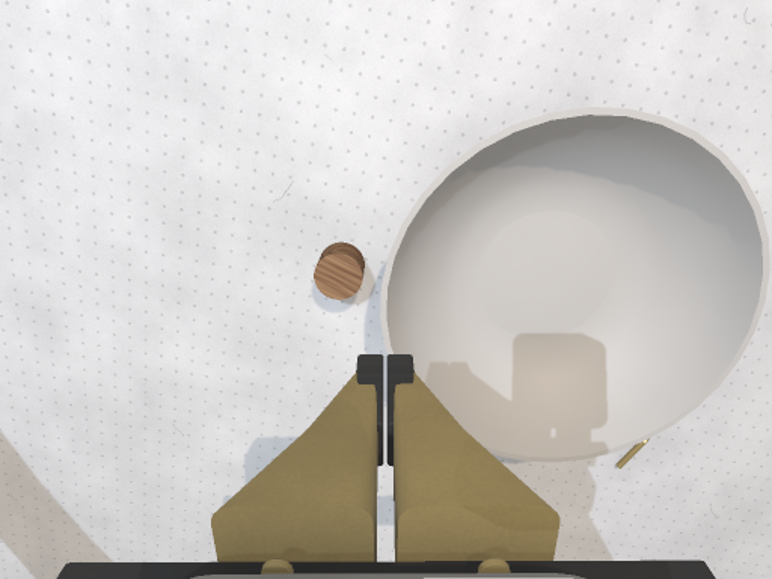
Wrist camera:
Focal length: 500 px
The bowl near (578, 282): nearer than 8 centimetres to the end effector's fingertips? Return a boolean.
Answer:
false
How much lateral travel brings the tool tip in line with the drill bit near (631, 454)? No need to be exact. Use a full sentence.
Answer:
The side offset from the fingertips to the drill bit near (631, 454) works out to 6 inches right.
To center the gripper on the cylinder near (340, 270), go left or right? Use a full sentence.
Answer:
The cylinder near (340, 270) lies to the gripper's left.
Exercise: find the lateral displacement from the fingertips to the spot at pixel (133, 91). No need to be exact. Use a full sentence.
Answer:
The left-right offset of the spot at pixel (133, 91) with respect to the end effector is 5 inches left.
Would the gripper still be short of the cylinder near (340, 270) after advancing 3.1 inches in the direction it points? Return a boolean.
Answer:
true
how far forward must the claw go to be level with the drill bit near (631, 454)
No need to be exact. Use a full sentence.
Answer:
Measured along the approach axis, the fingertips are short of the drill bit near (631, 454) by 5 inches.
